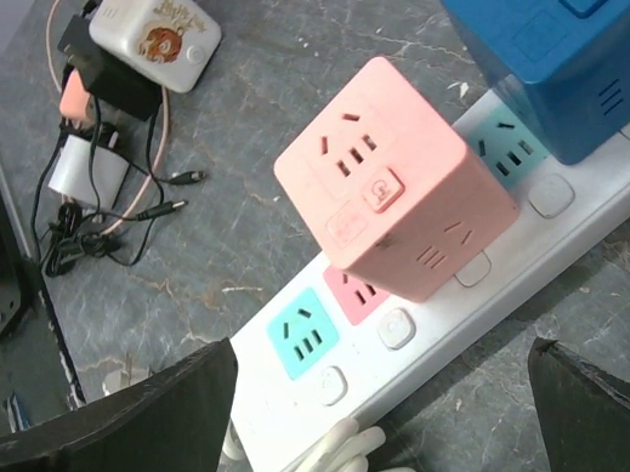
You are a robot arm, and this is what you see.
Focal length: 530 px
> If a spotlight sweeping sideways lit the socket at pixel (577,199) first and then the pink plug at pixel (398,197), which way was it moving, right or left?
Left
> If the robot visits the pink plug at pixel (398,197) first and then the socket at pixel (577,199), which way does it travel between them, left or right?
Right
